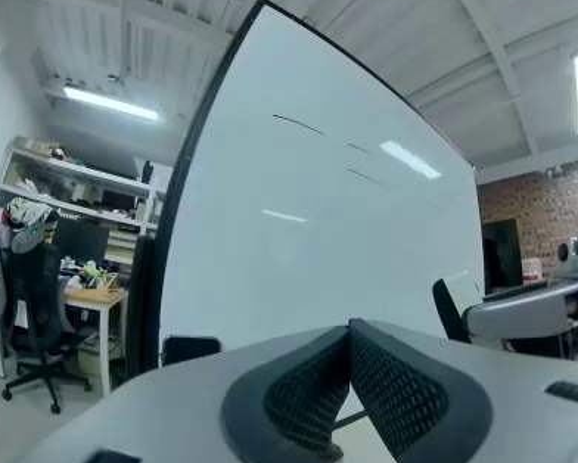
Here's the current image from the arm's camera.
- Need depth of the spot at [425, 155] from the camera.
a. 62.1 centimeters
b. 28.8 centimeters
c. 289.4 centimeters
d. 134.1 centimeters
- a. 62.1 centimeters
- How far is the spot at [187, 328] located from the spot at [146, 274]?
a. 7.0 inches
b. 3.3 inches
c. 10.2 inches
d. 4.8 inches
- b. 3.3 inches
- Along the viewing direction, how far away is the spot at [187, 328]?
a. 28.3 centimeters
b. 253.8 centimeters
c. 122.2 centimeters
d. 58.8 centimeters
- a. 28.3 centimeters
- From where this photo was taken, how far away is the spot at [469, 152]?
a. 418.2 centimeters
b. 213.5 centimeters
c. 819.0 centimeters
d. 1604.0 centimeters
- b. 213.5 centimeters
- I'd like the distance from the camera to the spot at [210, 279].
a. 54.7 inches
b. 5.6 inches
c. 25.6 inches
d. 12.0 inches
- d. 12.0 inches
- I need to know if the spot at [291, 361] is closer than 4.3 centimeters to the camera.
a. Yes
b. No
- b. No
